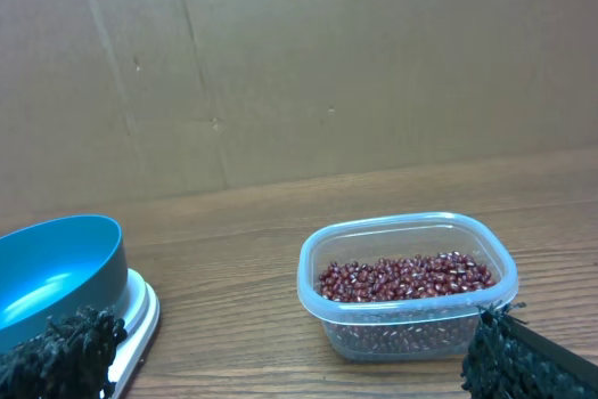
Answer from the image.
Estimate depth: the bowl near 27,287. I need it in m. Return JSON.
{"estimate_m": 0.369}

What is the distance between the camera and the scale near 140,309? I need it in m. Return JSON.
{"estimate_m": 0.343}

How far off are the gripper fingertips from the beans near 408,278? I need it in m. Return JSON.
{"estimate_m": 0.229}

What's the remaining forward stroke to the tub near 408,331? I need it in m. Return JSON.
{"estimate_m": 0.124}

